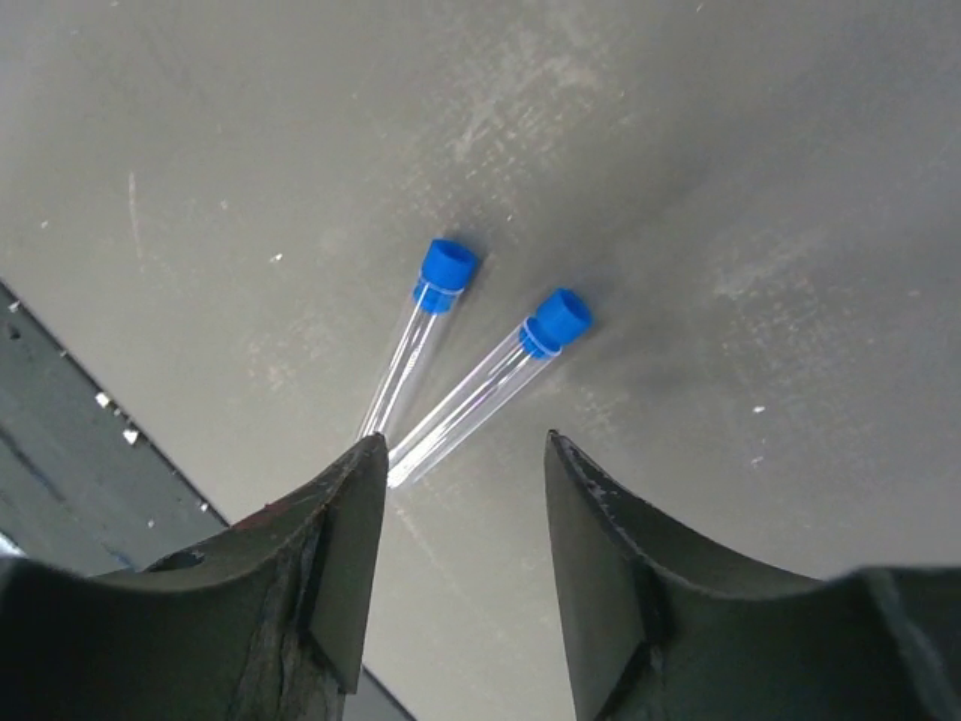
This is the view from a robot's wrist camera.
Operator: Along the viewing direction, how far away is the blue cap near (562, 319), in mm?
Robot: about 148 mm
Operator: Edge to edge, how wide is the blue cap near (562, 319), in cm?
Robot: about 1.2 cm
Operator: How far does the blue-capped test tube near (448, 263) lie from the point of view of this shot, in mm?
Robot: about 150 mm
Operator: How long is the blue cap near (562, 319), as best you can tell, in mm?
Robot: about 19 mm
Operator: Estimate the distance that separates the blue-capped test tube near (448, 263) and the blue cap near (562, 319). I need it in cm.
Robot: about 3.2 cm
